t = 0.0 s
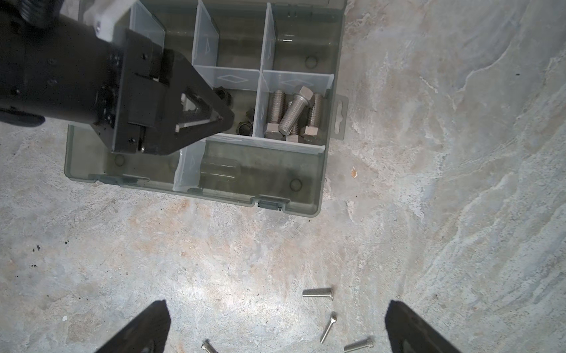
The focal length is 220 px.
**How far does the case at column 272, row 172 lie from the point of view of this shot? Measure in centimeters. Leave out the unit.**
28.0

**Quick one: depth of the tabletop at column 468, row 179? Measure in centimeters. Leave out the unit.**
26.1

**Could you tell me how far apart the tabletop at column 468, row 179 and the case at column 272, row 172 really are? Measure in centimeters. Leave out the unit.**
22.6

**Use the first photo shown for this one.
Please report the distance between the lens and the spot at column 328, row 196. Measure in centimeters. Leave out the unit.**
27.4

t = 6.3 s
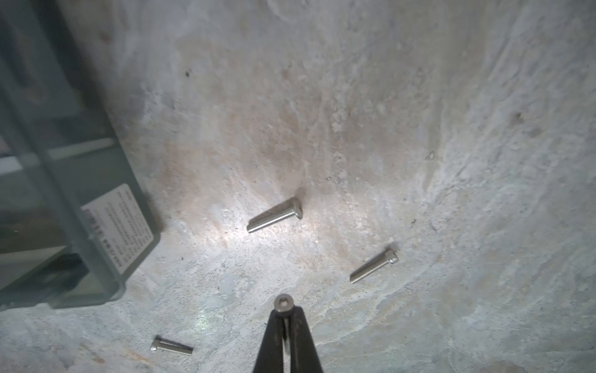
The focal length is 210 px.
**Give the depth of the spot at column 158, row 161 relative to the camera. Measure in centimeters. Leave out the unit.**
12.3

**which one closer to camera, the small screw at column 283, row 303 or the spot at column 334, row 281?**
small screw at column 283, row 303

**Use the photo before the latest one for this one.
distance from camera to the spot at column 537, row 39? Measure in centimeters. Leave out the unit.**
25.9

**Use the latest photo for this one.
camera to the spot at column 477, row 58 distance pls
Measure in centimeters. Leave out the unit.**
9.6

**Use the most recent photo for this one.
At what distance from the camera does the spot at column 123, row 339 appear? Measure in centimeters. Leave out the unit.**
18.9

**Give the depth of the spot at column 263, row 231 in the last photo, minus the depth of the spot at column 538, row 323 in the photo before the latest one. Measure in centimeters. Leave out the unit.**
-11.3

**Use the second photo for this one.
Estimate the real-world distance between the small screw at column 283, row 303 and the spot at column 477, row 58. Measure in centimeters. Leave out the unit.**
13.7

